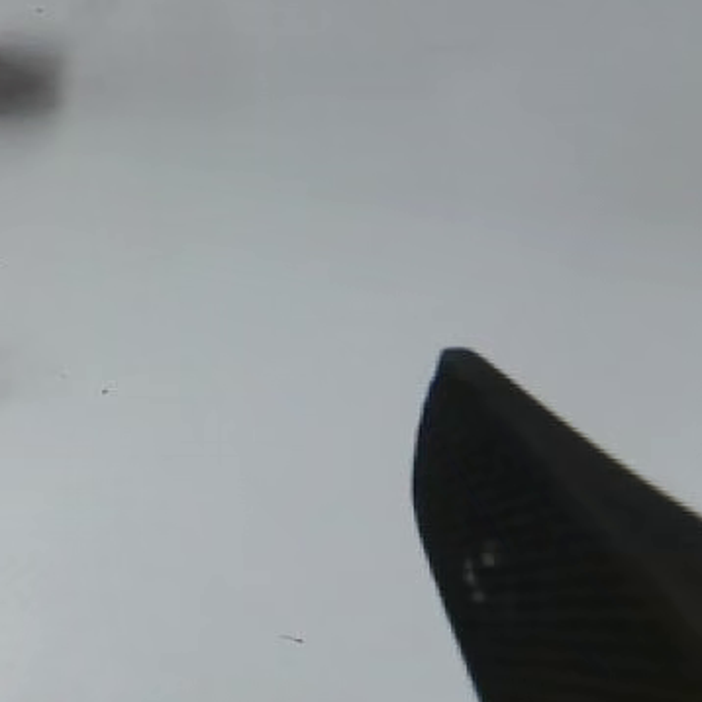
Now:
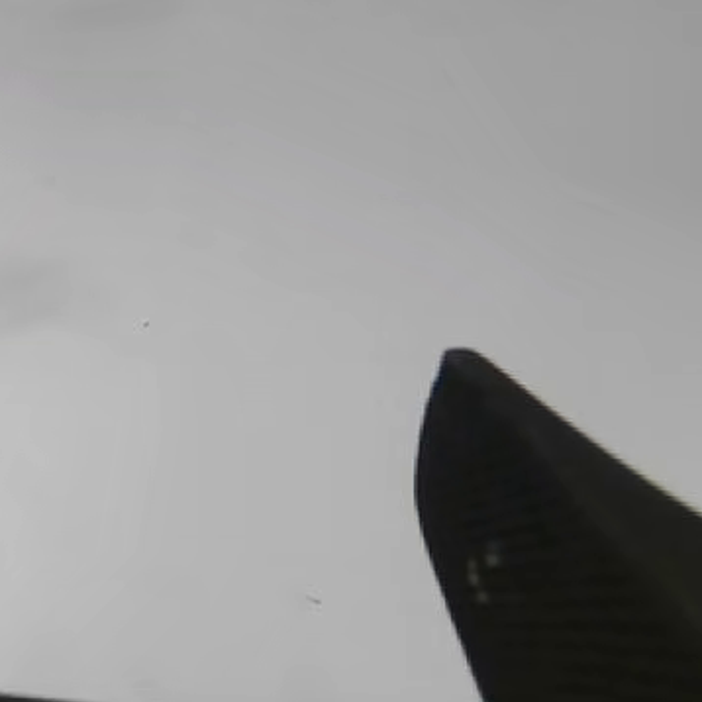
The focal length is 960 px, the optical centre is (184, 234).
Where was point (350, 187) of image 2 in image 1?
[280, 237]
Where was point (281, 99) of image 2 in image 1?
[206, 164]
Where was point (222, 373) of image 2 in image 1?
[180, 425]
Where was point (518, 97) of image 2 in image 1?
[424, 139]
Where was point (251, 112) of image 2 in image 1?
[180, 180]
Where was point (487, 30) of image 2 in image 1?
[387, 83]
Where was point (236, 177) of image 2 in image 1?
[172, 240]
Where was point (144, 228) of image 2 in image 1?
[90, 298]
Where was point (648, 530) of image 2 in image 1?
on the gripper
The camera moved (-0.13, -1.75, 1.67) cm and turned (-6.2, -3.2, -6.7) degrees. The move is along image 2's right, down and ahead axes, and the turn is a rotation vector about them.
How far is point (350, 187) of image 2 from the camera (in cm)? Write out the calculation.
Same point in image 1: (280, 237)
Lens distortion: small
With the camera's turn undone = (280, 237) rotated by (6.2, 3.2, 6.7) degrees = (340, 147)
Shift in y = 147 - 187 = -40 px
Pixels from centre = 147 - 234 = -87 px
Depth = (focal length * move down - pixels from centre * move ahead) / shift = (960 * (-1.75) - (-87) * 1.67) / (-40) = (-1680 - (-145.29)) / (-40) = -1534.71 / (-40) = 38.4 cm
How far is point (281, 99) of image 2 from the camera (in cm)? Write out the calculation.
Same point in image 1: (206, 164)
Lens distortion: small
With the camera's turn undone = (206, 164) rotated by (6.2, 3.2, 6.7) degrees = (275, 64)
Shift in y = 64 - 99 = -35 px
Pixels from centre = 64 - 234 = -170 px
Depth = (focal length * move down - pixels from centre * move ahead) / shift = (960 * (-1.75) - (-170) * 1.67) / (-35) = (-1680 - (-283.9)) / (-35) = -1396.1 / (-35) = 39.9 cm
